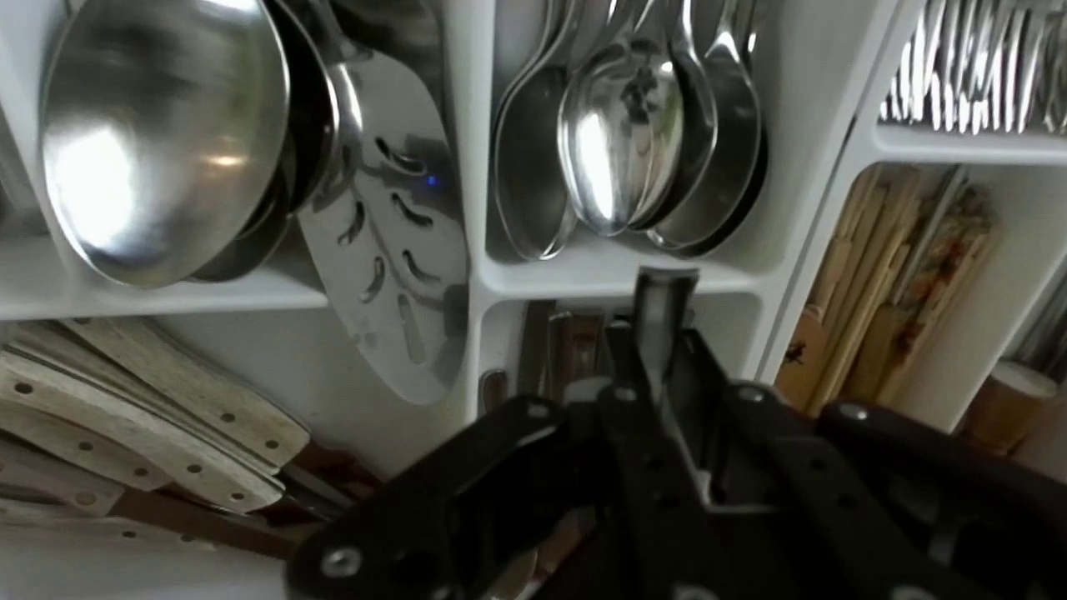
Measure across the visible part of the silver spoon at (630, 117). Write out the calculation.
Physical span ≈ 4.3 cm
Opposite edges: (558, 133), (682, 106)
Span in the image = √((682 − 558)² + (133 − 106)²) = 127 px
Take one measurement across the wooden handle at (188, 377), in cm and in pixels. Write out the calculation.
Physical span ≈ 2.1 cm
Opposite edges: (173, 401), (200, 360)
Span in the image = √((200 − 173)² + (401 − 360)²) = 49 px
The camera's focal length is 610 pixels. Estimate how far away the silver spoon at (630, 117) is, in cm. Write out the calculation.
Depth = focal length × physical span ÷ span in the image = 610 × 4.3 ÷ 127 = 20.7 cm
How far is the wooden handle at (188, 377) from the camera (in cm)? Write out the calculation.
Depth = focal length × physical span ÷ span in the image = 610 × 2.1 ÷ 49 = 26.1 cm
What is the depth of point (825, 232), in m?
0.226
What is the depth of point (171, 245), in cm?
16.5
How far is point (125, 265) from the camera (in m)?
0.162
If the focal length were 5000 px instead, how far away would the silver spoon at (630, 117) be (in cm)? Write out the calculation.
Depth = focal length × physical span ÷ span in the image = 5000 × 4.3 ÷ 127 = 169.3 cm
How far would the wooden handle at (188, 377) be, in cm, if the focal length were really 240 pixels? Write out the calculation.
Depth = focal length × physical span ÷ span in the image = 240 × 2.1 ÷ 49 = 10.3 cm
